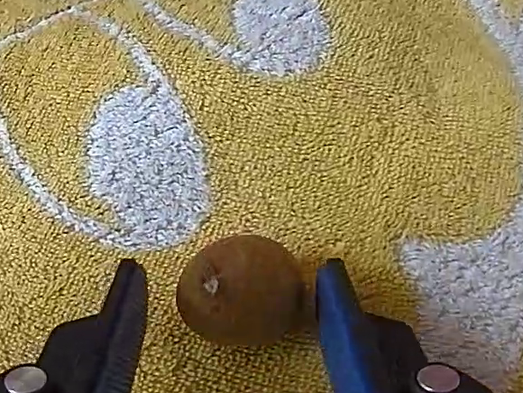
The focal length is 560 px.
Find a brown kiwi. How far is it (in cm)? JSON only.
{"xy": [240, 288], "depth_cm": 11.2}
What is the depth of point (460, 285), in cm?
12.4
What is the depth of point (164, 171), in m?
0.16
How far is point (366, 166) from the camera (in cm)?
14.8
